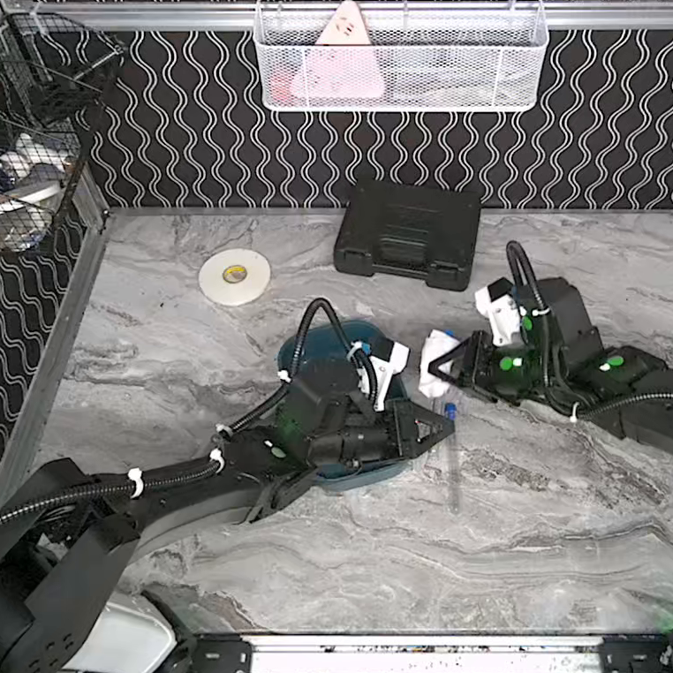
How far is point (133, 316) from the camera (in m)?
1.088
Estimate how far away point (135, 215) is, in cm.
124.4
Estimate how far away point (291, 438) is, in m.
0.682
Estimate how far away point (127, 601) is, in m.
0.608
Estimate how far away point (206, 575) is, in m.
0.836
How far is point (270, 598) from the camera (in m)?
0.818
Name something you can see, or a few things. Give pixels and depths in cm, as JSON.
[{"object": "white tape roll", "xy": [233, 276], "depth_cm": 113.6}, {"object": "white wire basket", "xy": [319, 54], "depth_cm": 91.3}, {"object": "aluminium base rail", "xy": [527, 666], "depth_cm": 77.2}, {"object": "pink triangular card", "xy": [344, 64], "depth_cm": 88.0}, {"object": "black plastic tool case", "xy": [430, 235], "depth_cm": 113.1}]
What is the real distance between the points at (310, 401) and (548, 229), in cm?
71.6
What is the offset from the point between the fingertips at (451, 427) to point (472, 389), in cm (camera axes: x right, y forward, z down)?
1.6, -6.2, -5.7
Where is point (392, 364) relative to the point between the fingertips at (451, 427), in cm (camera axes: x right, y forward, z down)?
-7.3, -2.4, -8.1
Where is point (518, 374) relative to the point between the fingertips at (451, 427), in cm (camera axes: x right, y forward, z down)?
6.4, -8.2, -7.6
